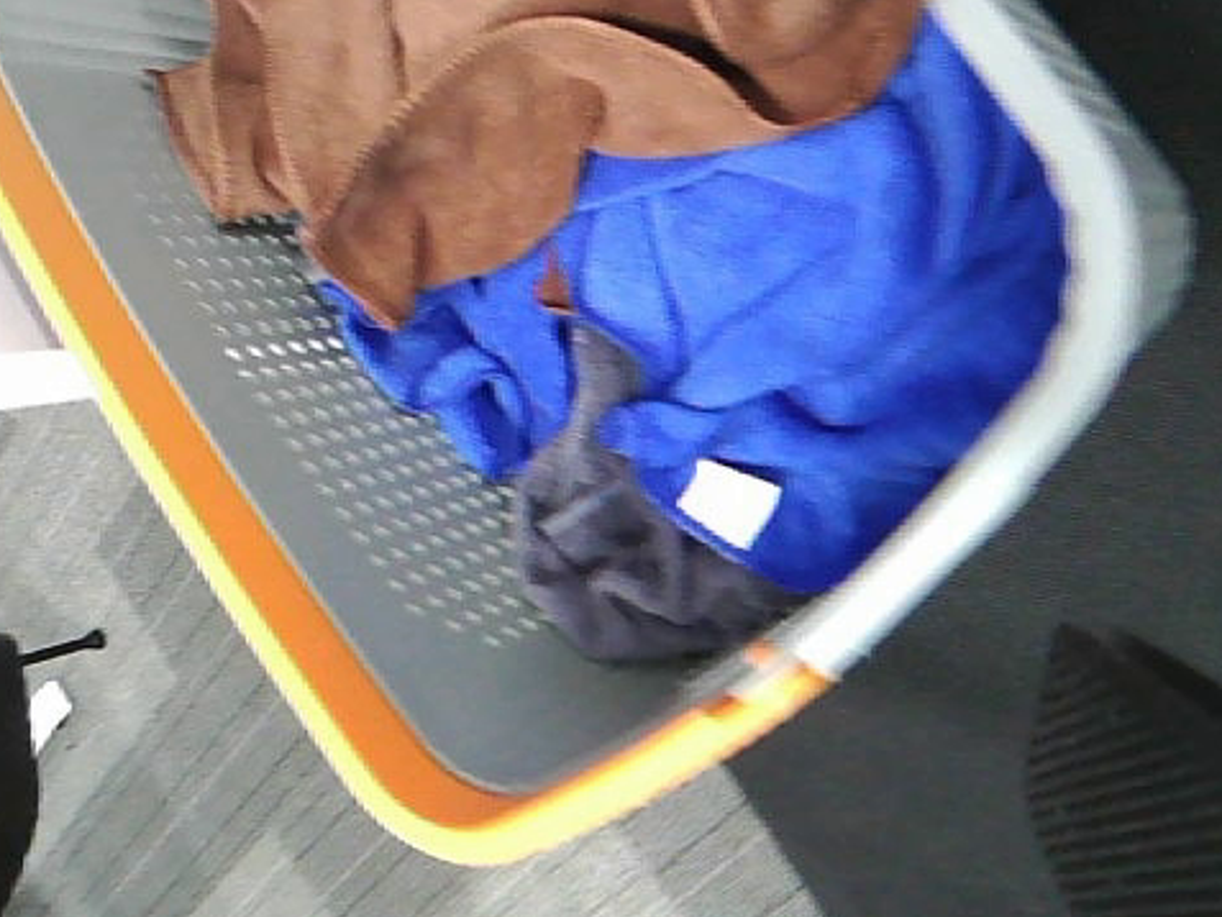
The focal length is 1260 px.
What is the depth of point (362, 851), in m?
1.754
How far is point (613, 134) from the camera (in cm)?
41.8
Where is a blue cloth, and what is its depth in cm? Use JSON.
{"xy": [846, 318], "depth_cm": 37.5}
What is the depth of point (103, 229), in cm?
43.5
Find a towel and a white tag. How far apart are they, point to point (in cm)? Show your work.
Towel: pixel (490, 37), depth ≈ 39.1 cm
White tag: pixel (731, 500), depth ≈ 40.6 cm
Offset in the image plane ≈ 16.4 cm
Depth offset = 40.6 - 39.1 = 1.5 cm
Total distance = √(offset in the image plane² + depth offset²) = √(16.4² + 1.5²) = 16.5 cm
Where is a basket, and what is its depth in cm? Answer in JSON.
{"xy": [336, 572], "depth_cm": 39.6}
